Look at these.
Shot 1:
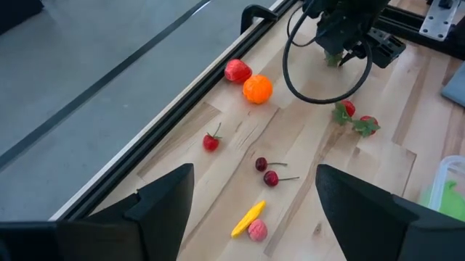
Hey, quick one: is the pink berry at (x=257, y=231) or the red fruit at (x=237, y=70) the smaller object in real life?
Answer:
The pink berry
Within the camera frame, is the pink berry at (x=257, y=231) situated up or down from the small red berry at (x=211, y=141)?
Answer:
Down
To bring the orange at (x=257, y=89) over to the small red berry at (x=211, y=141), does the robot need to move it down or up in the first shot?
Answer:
Down
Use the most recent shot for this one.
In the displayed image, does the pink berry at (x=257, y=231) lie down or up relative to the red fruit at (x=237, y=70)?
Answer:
Down
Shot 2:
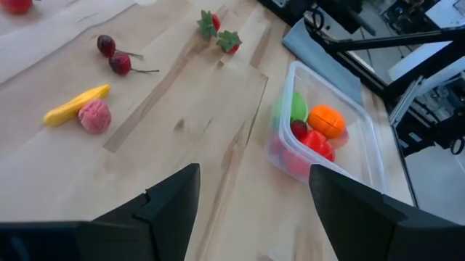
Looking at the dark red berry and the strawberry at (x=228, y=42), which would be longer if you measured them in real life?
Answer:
The strawberry
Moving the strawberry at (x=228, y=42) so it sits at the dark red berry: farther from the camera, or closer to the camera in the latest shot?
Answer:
Closer
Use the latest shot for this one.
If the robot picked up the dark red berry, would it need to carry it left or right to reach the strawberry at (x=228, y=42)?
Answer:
Right
